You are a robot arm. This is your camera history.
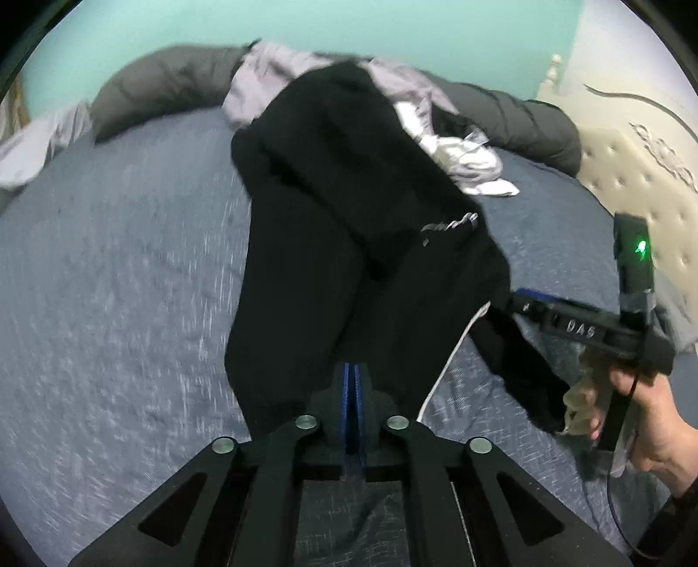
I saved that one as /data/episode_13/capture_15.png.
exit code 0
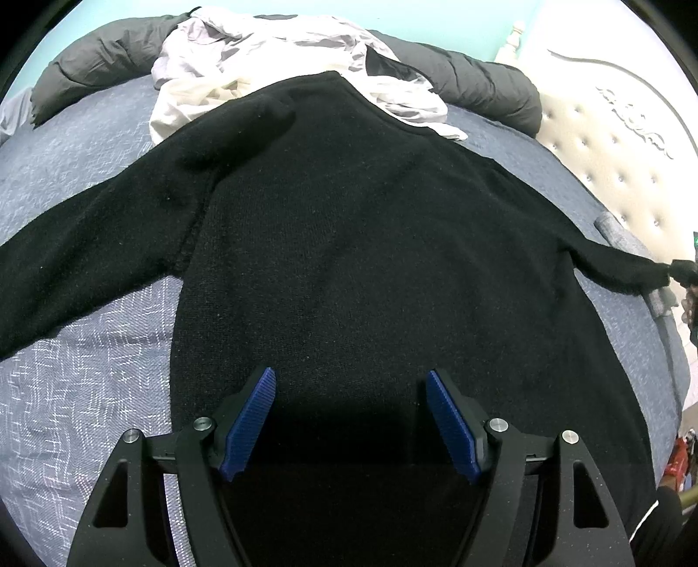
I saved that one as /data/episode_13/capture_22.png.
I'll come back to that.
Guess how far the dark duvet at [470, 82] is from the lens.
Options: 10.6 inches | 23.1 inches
23.1 inches
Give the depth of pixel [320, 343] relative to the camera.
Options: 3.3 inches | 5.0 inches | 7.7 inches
5.0 inches
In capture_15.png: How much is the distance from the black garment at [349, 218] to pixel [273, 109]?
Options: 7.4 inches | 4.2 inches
7.4 inches
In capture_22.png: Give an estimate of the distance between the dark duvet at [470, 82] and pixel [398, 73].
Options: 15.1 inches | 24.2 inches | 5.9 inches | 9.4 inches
15.1 inches
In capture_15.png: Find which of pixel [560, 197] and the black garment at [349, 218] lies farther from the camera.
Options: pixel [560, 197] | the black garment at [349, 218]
pixel [560, 197]
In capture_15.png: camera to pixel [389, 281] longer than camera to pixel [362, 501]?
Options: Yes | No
Yes
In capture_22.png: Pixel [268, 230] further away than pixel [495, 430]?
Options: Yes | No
Yes
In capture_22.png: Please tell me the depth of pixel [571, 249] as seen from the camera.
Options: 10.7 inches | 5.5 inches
10.7 inches
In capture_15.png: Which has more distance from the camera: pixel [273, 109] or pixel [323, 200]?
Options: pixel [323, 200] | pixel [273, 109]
pixel [273, 109]
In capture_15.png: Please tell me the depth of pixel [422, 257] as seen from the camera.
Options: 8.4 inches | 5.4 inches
8.4 inches
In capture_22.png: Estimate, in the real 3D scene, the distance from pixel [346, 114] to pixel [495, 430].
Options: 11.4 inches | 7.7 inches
11.4 inches
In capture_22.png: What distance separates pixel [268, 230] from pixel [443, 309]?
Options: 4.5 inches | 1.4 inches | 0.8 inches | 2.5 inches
4.5 inches
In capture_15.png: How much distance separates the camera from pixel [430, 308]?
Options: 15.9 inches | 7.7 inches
7.7 inches
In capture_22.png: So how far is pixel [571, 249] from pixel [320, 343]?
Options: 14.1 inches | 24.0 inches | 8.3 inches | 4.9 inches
14.1 inches
